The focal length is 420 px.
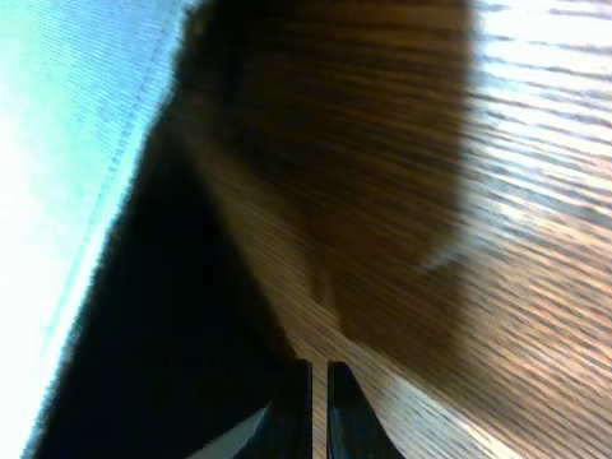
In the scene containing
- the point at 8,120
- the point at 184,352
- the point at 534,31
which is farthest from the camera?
the point at 184,352

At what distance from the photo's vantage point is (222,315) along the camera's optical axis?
5.43 inches

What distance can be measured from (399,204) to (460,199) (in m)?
0.014

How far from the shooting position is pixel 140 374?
0.104 metres

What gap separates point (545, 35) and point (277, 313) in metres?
0.099

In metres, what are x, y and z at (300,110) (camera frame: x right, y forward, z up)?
(-0.001, 0.100, 0.029)

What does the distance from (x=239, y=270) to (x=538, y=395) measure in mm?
94

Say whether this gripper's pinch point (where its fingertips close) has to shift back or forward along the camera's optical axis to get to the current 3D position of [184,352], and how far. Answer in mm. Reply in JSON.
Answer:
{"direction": "forward", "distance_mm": 22}

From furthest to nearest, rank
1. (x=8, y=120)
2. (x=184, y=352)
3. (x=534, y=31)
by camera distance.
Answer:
(x=184, y=352)
(x=8, y=120)
(x=534, y=31)

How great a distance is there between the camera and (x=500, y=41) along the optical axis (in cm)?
6.4

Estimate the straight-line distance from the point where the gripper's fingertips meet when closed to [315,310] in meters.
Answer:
0.023

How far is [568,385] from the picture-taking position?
6.9cm

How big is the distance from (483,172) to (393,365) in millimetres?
52

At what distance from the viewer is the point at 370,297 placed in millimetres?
98

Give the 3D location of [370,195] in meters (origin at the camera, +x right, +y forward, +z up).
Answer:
(0.014, 0.090, 0.007)

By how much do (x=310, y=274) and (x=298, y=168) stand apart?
0.029 meters

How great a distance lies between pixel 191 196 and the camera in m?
0.149

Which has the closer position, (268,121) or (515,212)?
(515,212)

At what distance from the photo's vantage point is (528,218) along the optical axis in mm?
67

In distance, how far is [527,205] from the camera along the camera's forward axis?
2.64 inches

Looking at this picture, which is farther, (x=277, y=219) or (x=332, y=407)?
(x=277, y=219)

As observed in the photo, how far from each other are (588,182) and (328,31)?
0.058m

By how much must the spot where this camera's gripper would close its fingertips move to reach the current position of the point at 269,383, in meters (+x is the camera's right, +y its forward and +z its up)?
(-0.014, 0.028, -0.011)

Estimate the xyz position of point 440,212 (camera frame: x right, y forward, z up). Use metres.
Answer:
(0.026, 0.079, 0.003)

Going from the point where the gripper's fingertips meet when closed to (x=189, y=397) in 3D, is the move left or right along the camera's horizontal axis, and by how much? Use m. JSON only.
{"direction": "left", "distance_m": 0.033}

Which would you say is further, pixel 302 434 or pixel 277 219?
pixel 277 219

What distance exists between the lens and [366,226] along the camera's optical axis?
0.093m
